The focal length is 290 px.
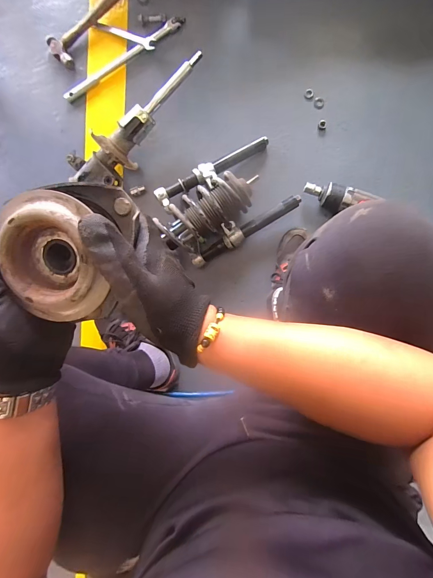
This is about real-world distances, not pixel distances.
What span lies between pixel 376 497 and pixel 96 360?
431 mm

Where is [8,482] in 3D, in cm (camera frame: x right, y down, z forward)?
(-18.0, 16.6, 26.2)

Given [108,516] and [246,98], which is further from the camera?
[246,98]

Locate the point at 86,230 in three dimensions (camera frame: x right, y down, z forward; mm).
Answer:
(-89, -41, 202)

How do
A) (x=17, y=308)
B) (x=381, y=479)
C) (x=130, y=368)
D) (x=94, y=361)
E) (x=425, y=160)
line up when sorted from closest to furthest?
(x=17, y=308)
(x=381, y=479)
(x=94, y=361)
(x=130, y=368)
(x=425, y=160)

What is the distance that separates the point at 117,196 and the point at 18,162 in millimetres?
780

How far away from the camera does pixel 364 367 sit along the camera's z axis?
0.774 feet

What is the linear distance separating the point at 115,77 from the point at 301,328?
854 mm

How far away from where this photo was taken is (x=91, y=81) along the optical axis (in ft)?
2.516

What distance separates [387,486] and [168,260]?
0.295 meters

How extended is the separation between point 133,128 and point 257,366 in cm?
66.8

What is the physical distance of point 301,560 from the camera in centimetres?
20.3

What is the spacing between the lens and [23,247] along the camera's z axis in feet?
0.767

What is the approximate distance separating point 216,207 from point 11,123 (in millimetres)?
659

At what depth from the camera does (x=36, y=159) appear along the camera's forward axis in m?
0.814

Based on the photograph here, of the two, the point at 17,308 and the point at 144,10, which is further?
the point at 144,10

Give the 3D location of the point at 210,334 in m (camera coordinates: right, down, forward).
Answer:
(-0.004, 0.036, 0.238)

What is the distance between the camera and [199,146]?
0.760 meters

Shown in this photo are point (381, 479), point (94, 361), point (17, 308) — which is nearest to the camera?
point (17, 308)

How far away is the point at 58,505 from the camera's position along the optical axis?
1.042 feet

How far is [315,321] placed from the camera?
1.040 ft

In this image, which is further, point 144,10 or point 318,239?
point 144,10

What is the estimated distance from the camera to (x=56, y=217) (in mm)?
211
